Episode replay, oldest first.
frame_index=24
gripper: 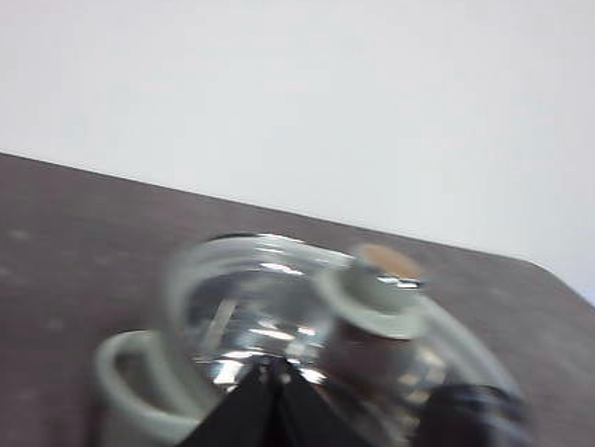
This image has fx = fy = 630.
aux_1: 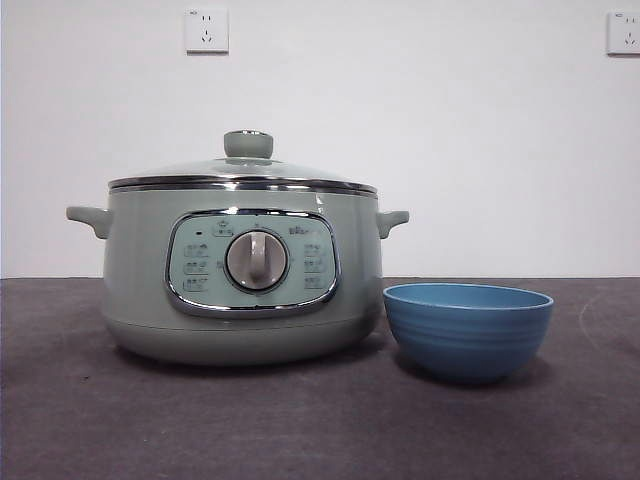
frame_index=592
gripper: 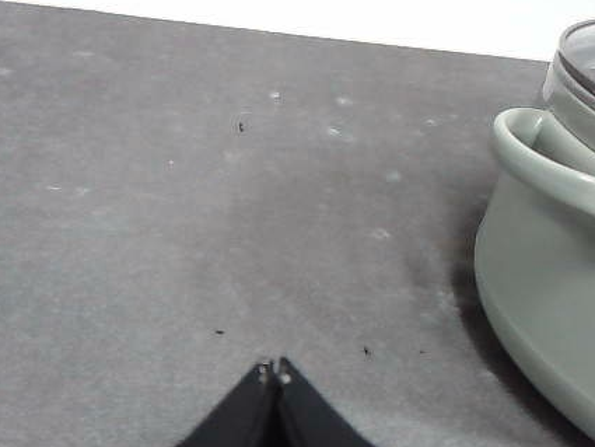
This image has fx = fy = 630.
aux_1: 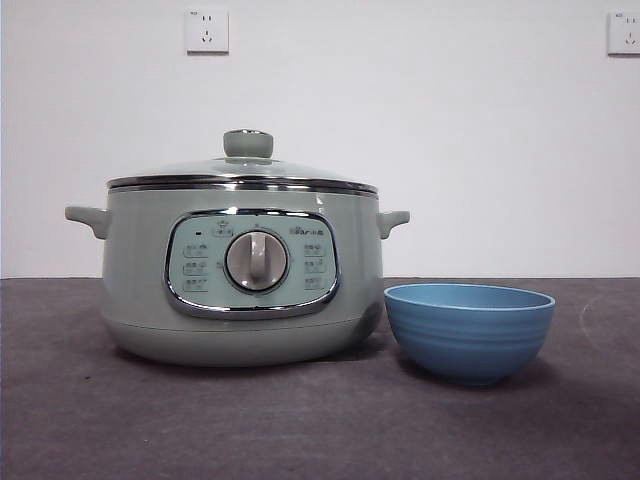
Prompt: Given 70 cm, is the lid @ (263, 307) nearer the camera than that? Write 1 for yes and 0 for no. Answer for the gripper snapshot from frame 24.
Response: 1

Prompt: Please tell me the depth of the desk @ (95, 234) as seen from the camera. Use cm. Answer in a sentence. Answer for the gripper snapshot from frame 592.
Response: I'd say 36.1 cm.

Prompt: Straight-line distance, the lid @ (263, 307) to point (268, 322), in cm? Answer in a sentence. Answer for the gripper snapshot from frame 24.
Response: I'd say 1.4 cm.

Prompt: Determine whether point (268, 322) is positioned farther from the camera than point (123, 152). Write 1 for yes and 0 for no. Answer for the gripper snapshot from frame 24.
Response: 0

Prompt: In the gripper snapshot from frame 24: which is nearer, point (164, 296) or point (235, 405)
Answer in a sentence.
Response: Point (235, 405) is nearer the lens.

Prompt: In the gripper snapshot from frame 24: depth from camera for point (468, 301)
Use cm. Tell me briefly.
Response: Around 89.7 cm.

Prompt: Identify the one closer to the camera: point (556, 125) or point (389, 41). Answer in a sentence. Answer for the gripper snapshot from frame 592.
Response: Point (556, 125) sits closer.

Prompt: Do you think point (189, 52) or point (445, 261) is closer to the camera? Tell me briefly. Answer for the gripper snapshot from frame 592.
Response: Looks like point (445, 261).

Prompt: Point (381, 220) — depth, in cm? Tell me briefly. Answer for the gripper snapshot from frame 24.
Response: 103.5 cm, roughly.

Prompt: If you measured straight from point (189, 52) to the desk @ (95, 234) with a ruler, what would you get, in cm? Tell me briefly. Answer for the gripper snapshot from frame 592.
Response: Around 34.3 cm.

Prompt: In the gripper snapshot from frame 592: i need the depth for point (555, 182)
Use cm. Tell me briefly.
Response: Somewhere near 22.6 cm.

